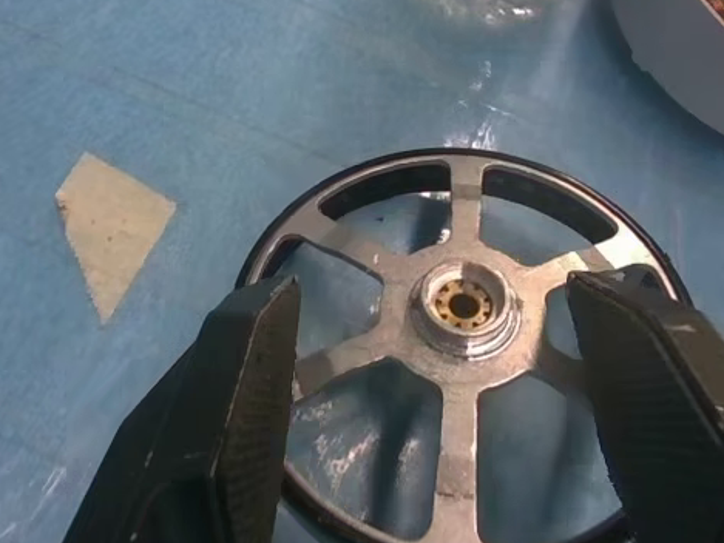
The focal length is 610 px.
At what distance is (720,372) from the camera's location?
0.068m

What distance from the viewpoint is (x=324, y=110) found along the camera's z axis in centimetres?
15.4

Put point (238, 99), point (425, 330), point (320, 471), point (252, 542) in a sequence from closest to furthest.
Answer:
point (252, 542) < point (425, 330) < point (320, 471) < point (238, 99)

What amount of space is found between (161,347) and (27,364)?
2.8 cm

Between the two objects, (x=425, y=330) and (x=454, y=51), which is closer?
(x=425, y=330)

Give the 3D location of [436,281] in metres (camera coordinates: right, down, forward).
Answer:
(0.013, 0.002, 0.108)

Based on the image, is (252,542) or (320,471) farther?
(320,471)

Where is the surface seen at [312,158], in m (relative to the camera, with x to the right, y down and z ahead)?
(-0.012, -0.028, 0.149)

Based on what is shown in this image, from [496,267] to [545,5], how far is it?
0.106 metres

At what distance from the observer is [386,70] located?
0.160m

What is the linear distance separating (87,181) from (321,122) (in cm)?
5.8

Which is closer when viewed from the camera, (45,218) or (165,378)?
(165,378)

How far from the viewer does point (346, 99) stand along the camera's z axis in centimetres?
15.6

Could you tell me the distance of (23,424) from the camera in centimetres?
12.4

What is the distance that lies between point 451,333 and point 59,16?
0.132m

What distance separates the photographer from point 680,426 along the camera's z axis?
0.222ft

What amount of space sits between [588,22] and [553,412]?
117 mm

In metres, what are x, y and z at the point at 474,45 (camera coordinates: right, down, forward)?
(0.032, -0.064, 0.166)

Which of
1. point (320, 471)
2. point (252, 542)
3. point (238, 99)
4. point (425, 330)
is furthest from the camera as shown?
point (238, 99)

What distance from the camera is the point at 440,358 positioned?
0.103 m

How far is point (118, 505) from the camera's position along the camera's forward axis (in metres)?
0.061

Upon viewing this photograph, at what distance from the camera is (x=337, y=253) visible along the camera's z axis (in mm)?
119
